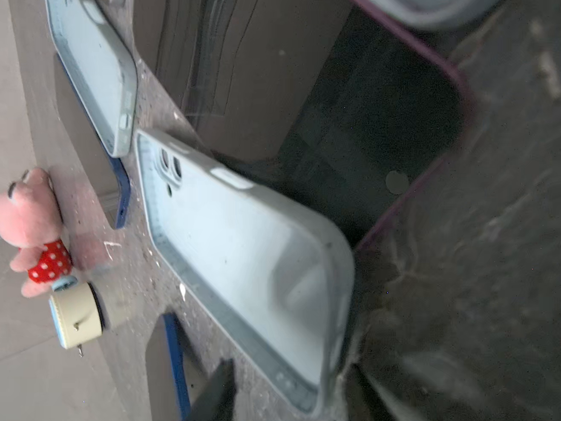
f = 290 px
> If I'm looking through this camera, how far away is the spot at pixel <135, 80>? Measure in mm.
179 millimeters
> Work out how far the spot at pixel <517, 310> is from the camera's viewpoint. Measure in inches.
2.4 inches
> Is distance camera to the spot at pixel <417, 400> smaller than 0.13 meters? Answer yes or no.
yes
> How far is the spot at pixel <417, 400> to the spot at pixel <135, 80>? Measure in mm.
206 millimeters
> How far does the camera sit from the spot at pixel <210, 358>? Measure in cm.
19.2 centimeters
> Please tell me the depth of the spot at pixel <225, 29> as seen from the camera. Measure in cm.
9.8 centimeters
